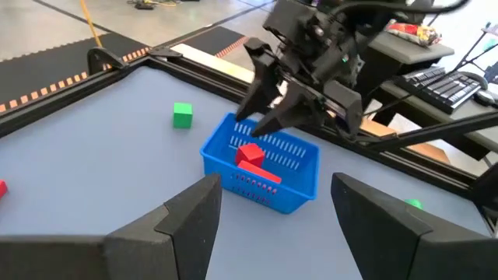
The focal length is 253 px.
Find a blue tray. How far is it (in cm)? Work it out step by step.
Pixel: (257, 187)
Edges: (207, 140), (317, 187)
Apparent size = √((317 - 207)² + (187 - 140)²) = 120 px
Actual size ≈ 15.4 cm
Depth = focal length · actual size / apparent size = 253 · 15.4 / 120 = 32.5 cm
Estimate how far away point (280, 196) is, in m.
0.32
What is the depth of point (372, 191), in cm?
8.4
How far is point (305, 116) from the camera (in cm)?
28.9
